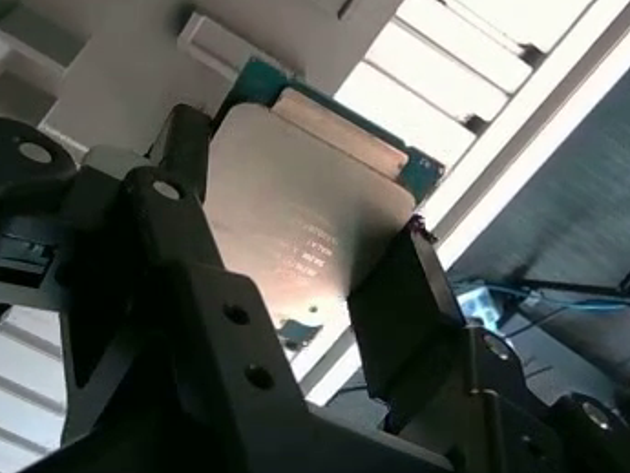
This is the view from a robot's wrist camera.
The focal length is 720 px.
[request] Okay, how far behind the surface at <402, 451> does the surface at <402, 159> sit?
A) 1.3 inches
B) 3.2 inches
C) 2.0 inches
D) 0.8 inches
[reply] C
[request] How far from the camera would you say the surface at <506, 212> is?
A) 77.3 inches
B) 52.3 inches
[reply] B
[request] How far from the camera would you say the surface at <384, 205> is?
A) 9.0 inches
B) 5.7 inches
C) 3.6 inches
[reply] B
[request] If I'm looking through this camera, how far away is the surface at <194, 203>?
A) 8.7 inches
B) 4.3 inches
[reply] B
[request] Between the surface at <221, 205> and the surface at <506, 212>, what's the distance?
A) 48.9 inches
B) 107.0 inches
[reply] A
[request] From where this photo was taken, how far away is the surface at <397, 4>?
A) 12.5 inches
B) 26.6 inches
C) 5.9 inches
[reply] A
